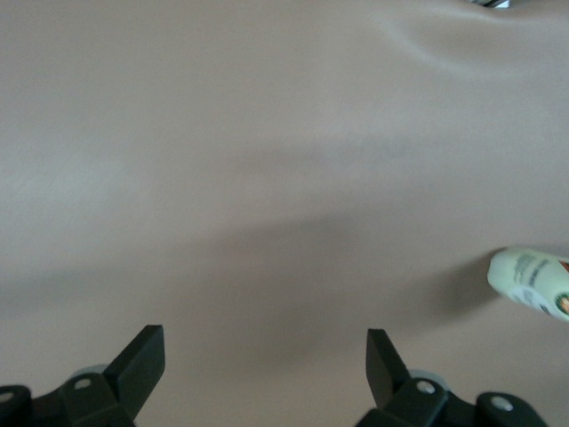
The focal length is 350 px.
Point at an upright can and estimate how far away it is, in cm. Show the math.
Pixel: (531, 284)
Edges: (525, 304), (540, 252)
Span in the image = sqrt((540 - 525)^2 + (304 - 252)^2) = 54 px
Physical span: about 7.0 cm
Depth = focal length * physical span / span in the image = 350 * 7.0 / 54 = 45.4 cm
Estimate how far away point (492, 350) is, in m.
0.522
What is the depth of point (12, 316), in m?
0.347
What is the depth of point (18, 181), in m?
0.332
